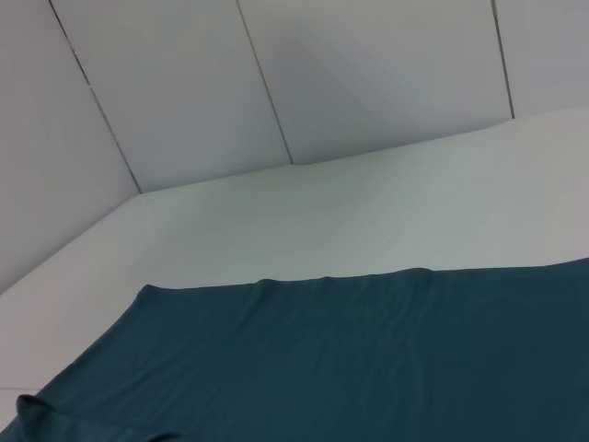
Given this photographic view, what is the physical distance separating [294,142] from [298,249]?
35.7 centimetres

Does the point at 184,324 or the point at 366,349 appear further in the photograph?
the point at 184,324

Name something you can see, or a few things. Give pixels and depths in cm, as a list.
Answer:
- shirt [368,359]: 46.9 cm
- panelled white wall [276,82]: 97.3 cm

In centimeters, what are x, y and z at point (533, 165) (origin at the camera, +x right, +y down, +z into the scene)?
(29.2, -7.3, 70.4)

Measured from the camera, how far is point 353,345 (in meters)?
0.492

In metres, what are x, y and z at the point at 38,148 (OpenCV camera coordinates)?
(-0.478, -0.137, 1.028)

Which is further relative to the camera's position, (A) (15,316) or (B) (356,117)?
(B) (356,117)

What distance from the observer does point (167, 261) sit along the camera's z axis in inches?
32.23

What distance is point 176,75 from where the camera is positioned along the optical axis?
1.042 metres

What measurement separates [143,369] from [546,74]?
2.234 ft

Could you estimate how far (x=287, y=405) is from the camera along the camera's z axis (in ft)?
1.475

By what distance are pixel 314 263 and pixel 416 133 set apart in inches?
14.67

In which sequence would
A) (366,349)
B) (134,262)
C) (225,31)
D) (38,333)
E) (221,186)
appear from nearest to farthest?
(366,349), (38,333), (134,262), (225,31), (221,186)

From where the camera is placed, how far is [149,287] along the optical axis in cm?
74.7

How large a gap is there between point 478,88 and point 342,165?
245 mm

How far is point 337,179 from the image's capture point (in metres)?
0.895

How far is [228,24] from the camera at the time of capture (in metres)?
0.953

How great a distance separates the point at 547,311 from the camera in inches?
17.72
